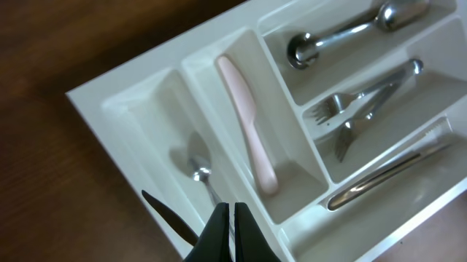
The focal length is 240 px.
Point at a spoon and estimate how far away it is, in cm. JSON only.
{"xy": [399, 11], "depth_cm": 28.8}
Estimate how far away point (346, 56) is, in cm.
29.2
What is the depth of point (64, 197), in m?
0.251
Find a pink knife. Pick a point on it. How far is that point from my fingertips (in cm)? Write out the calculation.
Where the fingertips would meet: at (231, 215), depth ~ 9.5 cm
Pink knife: at (241, 94), depth ~ 27.2 cm
Ahead = object depth - fingertip depth = 27.2 - 9.5 = 17.7 cm
Right of the fingertips ~ 0.9 cm
Down from the fingertips ~ -7.7 cm
Total distance = sqrt(ahead**2 + right**2 + down**2) = sqrt(17.7**2 + 0.9**2 + (-7.7)**2) = 19.3 cm
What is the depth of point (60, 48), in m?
0.236
